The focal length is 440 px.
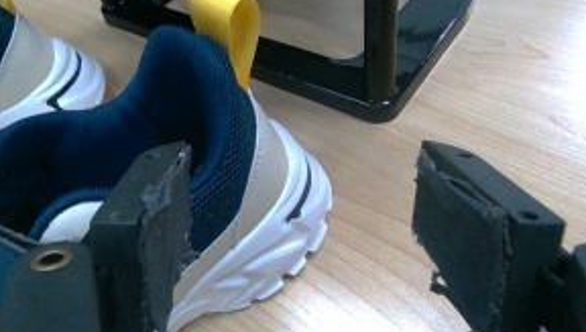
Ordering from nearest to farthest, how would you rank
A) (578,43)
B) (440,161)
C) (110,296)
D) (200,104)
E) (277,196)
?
(110,296)
(440,161)
(200,104)
(277,196)
(578,43)

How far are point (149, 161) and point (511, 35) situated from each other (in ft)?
0.893

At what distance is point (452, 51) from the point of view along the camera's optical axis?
285mm

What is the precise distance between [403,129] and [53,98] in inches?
8.16

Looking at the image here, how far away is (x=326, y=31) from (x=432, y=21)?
72mm

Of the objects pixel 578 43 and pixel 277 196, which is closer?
pixel 277 196

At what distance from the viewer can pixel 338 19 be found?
1.057ft

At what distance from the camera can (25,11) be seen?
0.400m

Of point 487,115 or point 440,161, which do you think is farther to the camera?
point 487,115

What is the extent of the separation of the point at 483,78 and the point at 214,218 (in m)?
0.194

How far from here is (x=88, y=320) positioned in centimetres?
5.4

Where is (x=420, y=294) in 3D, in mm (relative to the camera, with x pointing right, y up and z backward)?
(53, -53, -190)

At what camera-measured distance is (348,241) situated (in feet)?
0.685

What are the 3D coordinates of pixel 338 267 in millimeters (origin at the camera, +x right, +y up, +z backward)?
(20, -45, -201)

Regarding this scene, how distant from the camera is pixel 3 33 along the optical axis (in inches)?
8.99

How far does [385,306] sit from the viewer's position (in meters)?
0.188

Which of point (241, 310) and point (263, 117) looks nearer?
point (263, 117)

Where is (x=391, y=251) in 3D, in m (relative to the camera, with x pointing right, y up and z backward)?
(0.044, -0.038, -0.203)

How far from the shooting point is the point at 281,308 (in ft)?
0.631

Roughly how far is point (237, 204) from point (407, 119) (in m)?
0.135

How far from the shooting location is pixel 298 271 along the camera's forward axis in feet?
0.661

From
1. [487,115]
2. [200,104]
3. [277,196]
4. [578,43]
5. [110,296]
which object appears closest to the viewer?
[110,296]

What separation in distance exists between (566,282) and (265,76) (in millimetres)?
236
